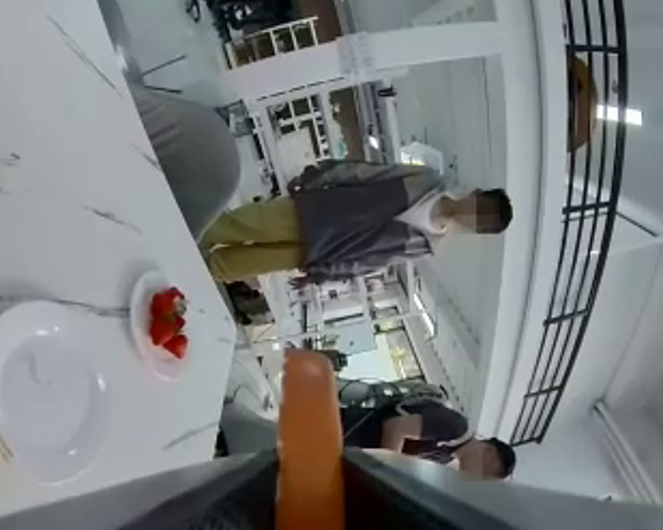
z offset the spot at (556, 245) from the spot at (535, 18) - 67 centimetres.
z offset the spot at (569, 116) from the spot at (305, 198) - 90 centimetres.
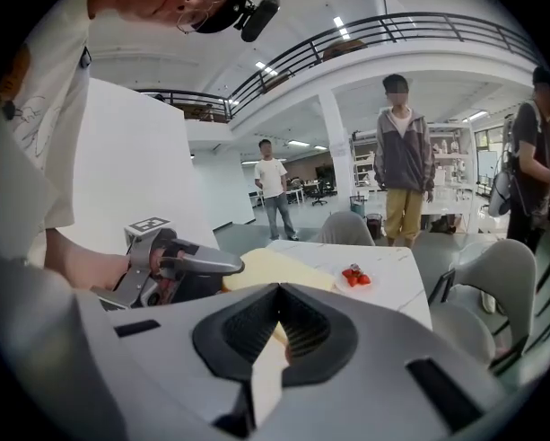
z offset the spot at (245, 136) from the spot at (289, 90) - 131 centimetres.
